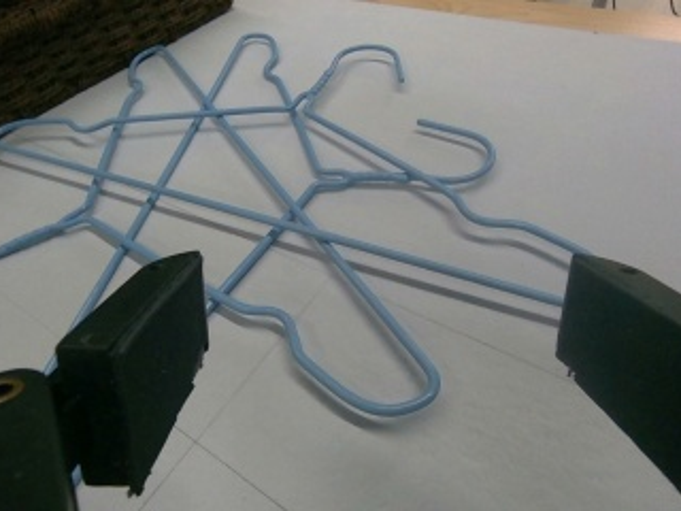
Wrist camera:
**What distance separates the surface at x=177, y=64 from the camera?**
About 38.7 centimeters from the camera.

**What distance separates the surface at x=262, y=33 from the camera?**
About 41.9 centimeters from the camera.

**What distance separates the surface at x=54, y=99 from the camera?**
About 36.4 centimeters from the camera.

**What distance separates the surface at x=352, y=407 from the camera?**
About 17.8 centimeters from the camera.

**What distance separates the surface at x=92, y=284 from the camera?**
About 23.5 centimeters from the camera.

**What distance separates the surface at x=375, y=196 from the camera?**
About 25.5 centimeters from the camera.

